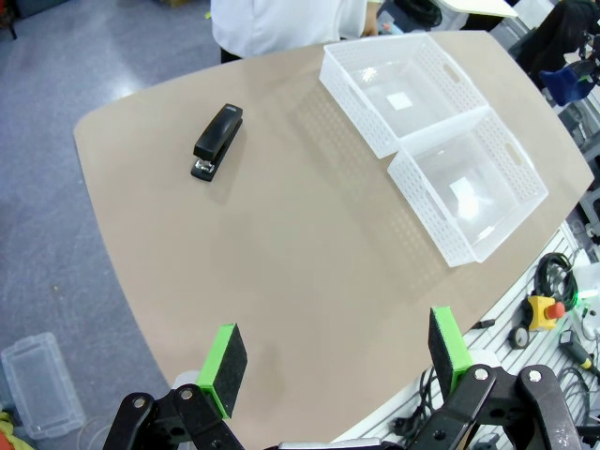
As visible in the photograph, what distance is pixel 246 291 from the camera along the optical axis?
429 millimetres

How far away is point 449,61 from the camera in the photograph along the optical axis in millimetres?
613

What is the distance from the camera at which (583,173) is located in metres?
0.756

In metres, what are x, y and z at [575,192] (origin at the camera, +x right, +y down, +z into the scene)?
(0.742, -0.102, 0.703)

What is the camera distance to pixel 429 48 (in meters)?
0.632

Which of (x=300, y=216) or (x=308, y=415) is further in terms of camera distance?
(x=300, y=216)

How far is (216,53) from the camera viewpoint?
1727mm

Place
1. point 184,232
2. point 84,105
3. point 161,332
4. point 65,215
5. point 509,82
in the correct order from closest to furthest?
point 161,332
point 184,232
point 509,82
point 65,215
point 84,105

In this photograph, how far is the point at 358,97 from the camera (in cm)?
50.9

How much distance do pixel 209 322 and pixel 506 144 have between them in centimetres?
63.3

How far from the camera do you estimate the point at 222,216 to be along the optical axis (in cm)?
45.6

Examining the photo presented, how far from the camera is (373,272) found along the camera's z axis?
1.579 ft

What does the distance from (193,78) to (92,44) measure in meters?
1.755

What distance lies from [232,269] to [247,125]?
0.232 m

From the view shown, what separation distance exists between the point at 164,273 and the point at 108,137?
0.236 m

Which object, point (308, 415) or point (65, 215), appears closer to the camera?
point (308, 415)

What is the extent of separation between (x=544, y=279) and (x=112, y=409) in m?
1.488

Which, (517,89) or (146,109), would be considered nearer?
(146,109)

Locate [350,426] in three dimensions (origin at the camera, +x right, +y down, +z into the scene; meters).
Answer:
(0.065, 0.259, 0.396)

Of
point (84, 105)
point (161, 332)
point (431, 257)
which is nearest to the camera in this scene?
point (161, 332)

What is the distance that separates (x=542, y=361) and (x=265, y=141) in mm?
827

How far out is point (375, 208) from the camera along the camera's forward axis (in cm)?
51.9

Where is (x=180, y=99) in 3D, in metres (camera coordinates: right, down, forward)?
(-0.196, -0.213, 0.504)
